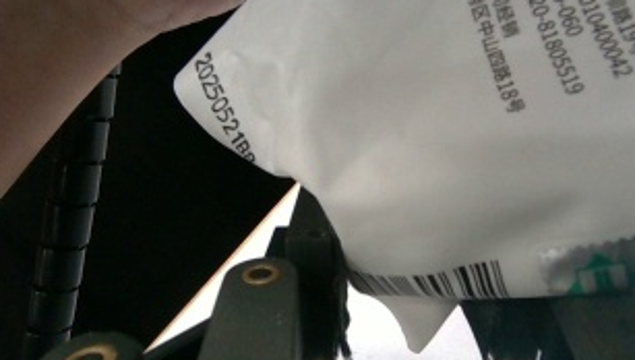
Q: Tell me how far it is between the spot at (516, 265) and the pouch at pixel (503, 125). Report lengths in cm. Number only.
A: 2
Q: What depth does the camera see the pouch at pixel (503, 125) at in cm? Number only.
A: 6
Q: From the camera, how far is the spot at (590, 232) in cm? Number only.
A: 6
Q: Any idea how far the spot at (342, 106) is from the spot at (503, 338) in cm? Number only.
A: 5
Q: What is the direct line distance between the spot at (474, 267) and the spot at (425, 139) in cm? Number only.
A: 2
